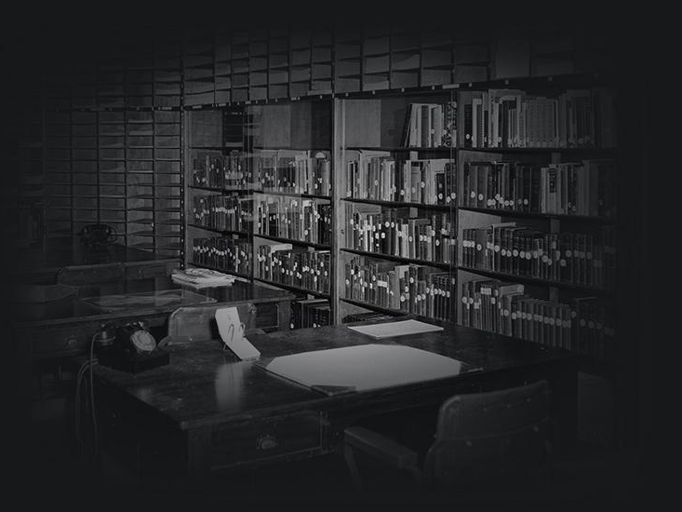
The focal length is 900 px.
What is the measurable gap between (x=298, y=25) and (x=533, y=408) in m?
4.45

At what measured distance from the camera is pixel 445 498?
2700 millimetres

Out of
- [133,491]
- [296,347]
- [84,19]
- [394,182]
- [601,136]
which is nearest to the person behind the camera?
[133,491]

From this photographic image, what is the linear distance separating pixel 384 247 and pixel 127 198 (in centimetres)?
353

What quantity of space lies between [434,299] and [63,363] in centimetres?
214

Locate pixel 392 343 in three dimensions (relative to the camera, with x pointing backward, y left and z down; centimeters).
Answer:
(-359, -20, 35)

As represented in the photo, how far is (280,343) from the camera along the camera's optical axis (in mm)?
3544

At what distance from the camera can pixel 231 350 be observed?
337 cm

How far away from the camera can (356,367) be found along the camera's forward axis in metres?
3.19

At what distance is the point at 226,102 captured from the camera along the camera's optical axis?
7.44m

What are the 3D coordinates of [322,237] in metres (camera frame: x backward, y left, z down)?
(-6.29, 0.13, -0.13)

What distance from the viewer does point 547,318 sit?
4.67 m

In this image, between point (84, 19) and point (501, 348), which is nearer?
point (501, 348)

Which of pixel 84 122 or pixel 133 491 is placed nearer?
pixel 133 491

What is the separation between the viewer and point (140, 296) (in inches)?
188

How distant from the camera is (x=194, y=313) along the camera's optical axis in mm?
3763

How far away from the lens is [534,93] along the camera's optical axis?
503cm

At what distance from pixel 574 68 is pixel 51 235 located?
5500mm

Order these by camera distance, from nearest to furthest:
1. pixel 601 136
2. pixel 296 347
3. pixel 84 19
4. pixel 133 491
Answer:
pixel 133 491
pixel 296 347
pixel 601 136
pixel 84 19

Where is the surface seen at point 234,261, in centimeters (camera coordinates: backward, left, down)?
(-732, 86, 4)

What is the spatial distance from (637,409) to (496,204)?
1445mm

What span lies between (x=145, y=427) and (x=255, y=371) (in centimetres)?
46
